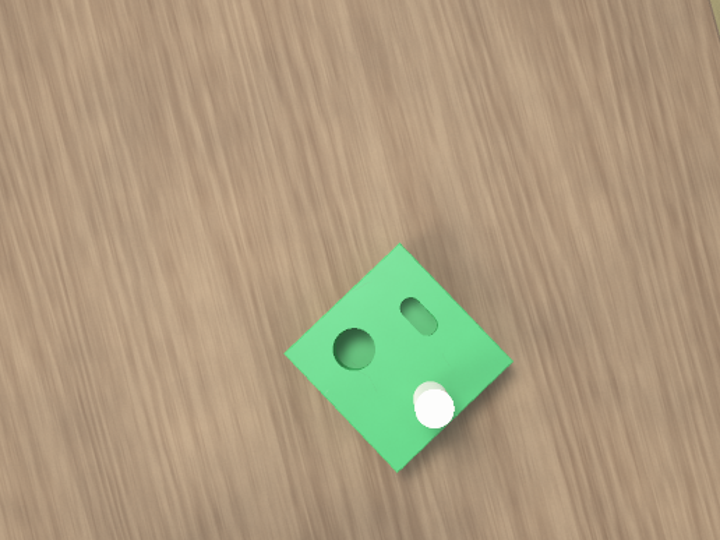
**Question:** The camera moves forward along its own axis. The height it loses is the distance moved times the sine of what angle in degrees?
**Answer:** 85 deg

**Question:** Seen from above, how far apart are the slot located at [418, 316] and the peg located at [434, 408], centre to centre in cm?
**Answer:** 3.4 cm

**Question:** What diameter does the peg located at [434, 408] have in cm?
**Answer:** 1.4 cm

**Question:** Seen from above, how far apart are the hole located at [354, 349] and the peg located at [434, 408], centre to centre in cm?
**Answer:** 3.7 cm

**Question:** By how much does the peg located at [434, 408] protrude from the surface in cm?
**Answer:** 3.4 cm

